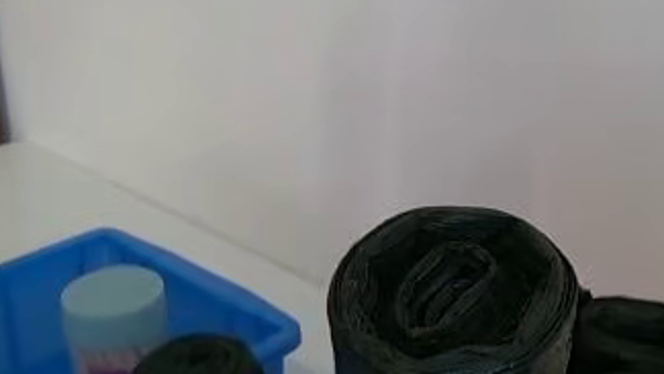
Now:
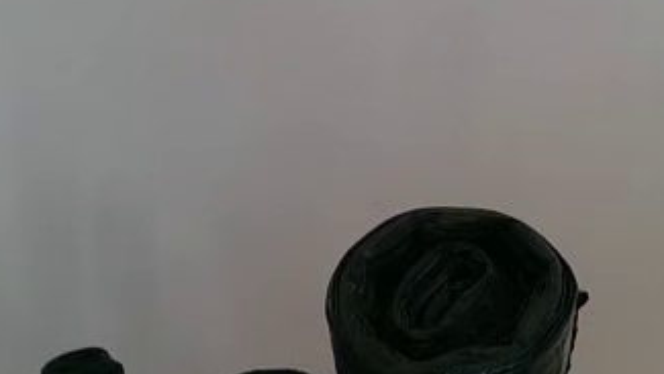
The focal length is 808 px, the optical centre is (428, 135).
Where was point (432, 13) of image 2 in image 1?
out of view
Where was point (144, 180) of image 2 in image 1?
[469, 61]
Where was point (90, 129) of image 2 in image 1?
out of view
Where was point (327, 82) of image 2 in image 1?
out of view
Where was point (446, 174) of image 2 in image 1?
out of view
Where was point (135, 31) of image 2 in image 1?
out of view
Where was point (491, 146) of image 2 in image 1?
out of view
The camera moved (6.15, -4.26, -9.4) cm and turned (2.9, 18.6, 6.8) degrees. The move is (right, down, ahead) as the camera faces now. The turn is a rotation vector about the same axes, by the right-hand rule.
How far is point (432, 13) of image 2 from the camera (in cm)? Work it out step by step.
Same point in image 1: out of view, so can't triangulate
Estimated depth ~ 43.1 cm
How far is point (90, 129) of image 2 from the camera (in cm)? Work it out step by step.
Same point in image 1: out of view, so can't triangulate
Estimated depth ~ 52.8 cm
